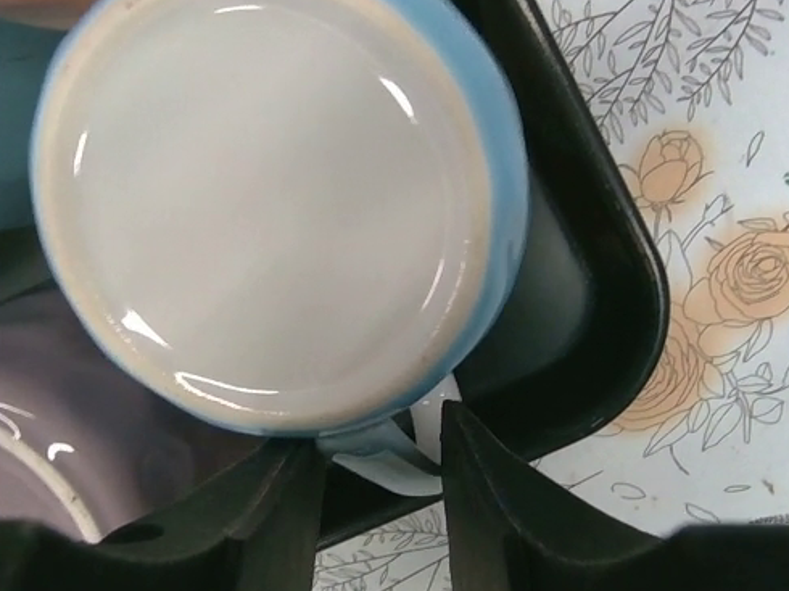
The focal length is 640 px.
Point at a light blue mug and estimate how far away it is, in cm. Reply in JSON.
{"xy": [276, 185], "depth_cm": 9.3}
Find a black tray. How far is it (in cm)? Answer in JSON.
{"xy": [582, 250], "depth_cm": 17.5}
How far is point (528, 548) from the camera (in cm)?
7.0
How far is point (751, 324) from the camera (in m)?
0.179
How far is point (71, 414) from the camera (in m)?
0.124
